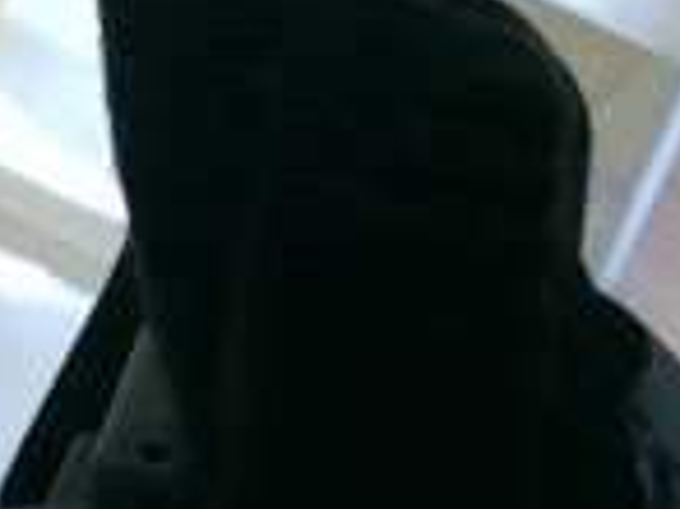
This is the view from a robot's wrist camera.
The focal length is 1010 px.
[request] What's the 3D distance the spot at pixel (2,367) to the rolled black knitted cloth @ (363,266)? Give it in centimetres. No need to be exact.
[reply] Approximately 15 centimetres
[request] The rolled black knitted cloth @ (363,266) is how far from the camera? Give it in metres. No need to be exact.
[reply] Approximately 0.06 metres
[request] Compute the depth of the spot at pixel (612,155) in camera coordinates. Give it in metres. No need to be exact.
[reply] Approximately 0.15 metres
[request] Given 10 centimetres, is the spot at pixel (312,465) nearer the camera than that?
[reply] Yes
